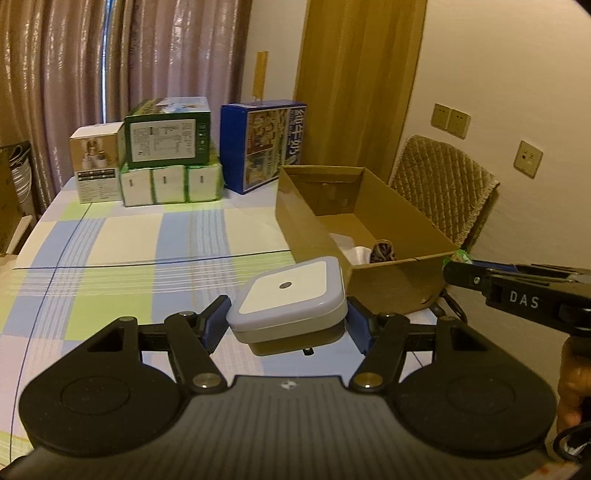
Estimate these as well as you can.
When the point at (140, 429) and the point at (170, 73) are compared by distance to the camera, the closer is the point at (140, 429).
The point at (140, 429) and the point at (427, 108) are 115.2 cm apart.
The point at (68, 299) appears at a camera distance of 34.7 cm.
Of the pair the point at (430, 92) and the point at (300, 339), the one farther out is the point at (430, 92).
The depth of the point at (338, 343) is 37.5 cm.
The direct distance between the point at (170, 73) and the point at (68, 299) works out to 136.2 cm.
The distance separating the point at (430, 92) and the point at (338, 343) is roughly 97.8 cm.
